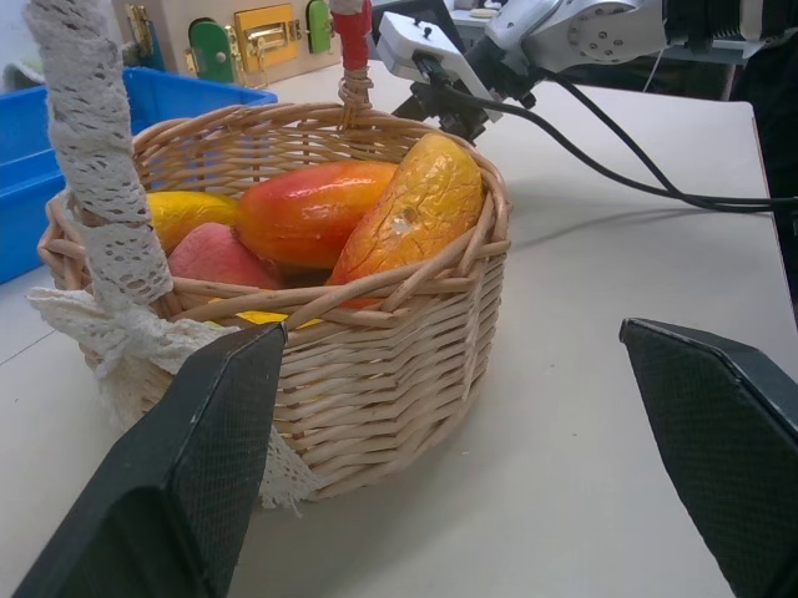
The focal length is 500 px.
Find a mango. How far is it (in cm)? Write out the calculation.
Location: (301, 214)
Opposite edges: (316, 166), (316, 268)
Size in pixels = 268 - 166 = 102 px
Physical size ≈ 5.0 cm
Distance = focal length × physical size / size in pixels = 500 × 5.0 / 102 = 24.5 cm
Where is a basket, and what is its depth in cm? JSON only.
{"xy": [380, 379], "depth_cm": 16.9}
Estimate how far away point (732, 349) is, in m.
0.07
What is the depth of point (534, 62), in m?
0.37
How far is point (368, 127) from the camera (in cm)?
29.7
